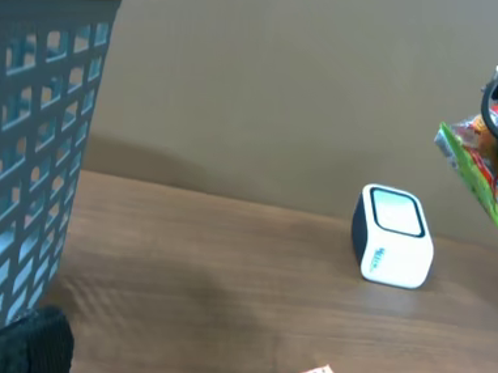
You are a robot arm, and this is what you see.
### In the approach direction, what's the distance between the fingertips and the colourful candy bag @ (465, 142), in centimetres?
About 34.4 centimetres.

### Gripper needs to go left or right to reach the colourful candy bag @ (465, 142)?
Right, as far as I can tell.

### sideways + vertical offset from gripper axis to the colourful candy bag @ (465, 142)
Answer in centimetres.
Move the gripper 18.3 centimetres to the right and 8.9 centimetres down.

